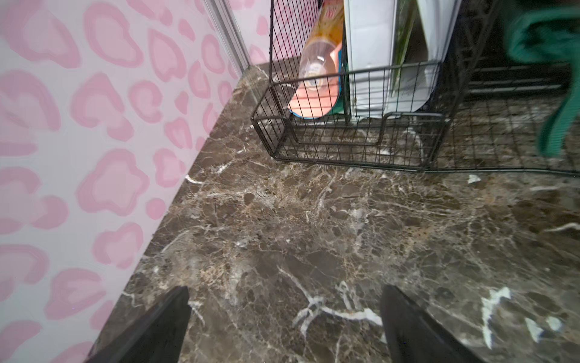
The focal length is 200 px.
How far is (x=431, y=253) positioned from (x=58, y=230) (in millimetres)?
406

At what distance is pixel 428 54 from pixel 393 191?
120 millimetres

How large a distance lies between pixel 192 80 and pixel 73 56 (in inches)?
6.93

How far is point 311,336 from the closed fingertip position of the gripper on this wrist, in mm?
106

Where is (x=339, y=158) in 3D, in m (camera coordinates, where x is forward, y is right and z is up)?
(0.256, 0.071, 0.027)

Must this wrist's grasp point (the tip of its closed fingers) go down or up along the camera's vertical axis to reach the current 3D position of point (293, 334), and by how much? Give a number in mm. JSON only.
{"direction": "down", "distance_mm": 74}

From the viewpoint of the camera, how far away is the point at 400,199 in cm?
20.7

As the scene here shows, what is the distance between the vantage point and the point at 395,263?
17.9 centimetres

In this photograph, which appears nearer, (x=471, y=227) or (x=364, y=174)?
(x=471, y=227)

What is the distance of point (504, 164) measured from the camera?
0.636 feet

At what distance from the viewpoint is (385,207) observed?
208 mm

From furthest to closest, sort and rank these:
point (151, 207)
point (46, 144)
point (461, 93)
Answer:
point (151, 207) > point (46, 144) > point (461, 93)

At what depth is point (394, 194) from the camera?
0.694ft

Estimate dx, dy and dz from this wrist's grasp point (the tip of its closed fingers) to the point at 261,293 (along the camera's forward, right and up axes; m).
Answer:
(0.107, -0.022, -0.054)

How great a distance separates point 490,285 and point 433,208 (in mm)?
65

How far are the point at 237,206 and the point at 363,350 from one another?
0.190 metres

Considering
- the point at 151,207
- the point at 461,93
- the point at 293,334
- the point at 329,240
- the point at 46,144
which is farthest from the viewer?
the point at 151,207

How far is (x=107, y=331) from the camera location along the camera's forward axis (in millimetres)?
233

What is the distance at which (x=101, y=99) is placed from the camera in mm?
279

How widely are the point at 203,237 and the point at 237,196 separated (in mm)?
65

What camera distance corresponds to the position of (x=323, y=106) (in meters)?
0.282

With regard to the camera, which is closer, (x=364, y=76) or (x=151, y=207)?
(x=364, y=76)

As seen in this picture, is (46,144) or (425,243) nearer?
(425,243)

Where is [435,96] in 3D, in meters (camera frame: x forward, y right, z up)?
(0.202, 0.152, 0.078)

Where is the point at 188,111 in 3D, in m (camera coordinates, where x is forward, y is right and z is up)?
(0.398, -0.186, 0.127)

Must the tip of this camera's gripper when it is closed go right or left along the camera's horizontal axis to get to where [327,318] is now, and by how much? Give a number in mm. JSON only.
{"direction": "right", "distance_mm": 38}

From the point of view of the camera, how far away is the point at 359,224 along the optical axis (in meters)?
0.208
